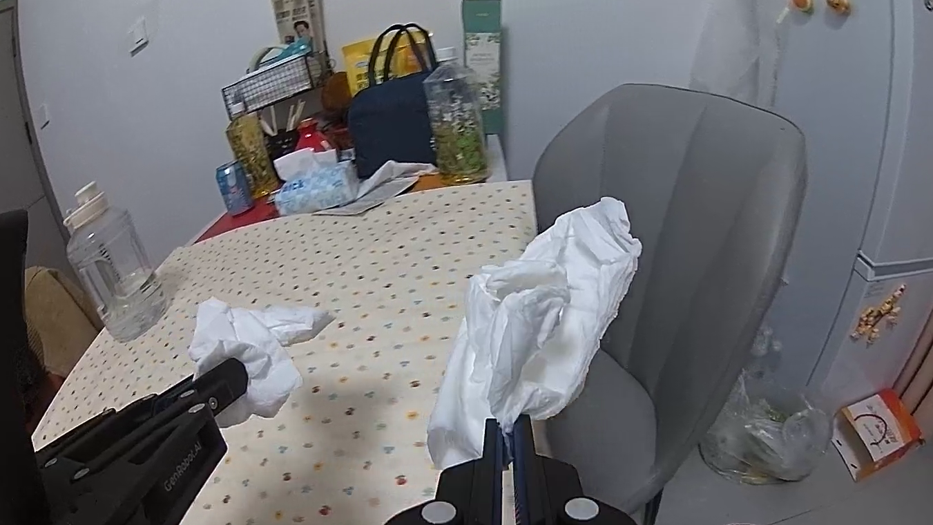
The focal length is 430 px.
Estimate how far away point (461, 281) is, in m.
0.441
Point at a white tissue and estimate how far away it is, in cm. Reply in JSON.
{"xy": [541, 311], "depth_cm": 13.5}
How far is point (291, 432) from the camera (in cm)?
29.9
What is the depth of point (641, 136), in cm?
59.3
